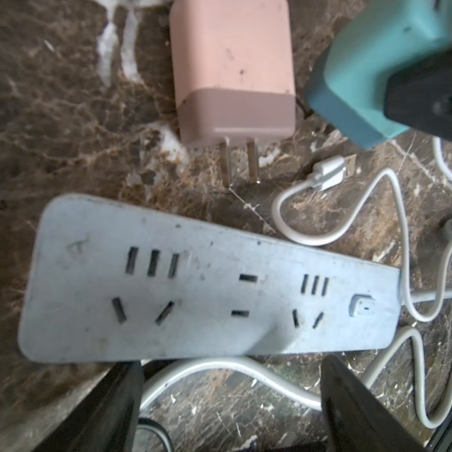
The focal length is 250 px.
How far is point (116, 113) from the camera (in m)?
0.092
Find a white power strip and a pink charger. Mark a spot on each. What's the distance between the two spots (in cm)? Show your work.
White power strip: pixel (147, 284), depth ≈ 7.6 cm
Pink charger: pixel (230, 36), depth ≈ 8.1 cm
Difference in the image plane ≈ 7.7 cm
Depth difference = 8.1 - 7.6 = 0.5 cm
Straight-line distance = √(difference in the image plane² + depth difference²) = √(7.7² + 0.5²) = 7.7 cm
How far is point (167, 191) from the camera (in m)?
0.104
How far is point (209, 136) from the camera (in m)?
0.083
